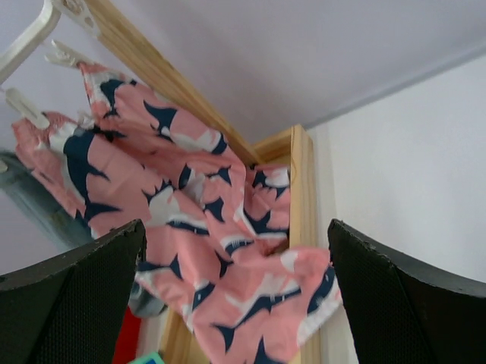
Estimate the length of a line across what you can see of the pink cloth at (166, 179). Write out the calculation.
Actual span: about 39.2 cm
Edges: (88, 97), (313, 331)
Apparent span = sqrt((313 - 88)^2 + (331 - 97)^2) = 325 px
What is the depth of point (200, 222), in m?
0.450
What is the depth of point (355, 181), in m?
0.452
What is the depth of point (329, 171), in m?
0.489
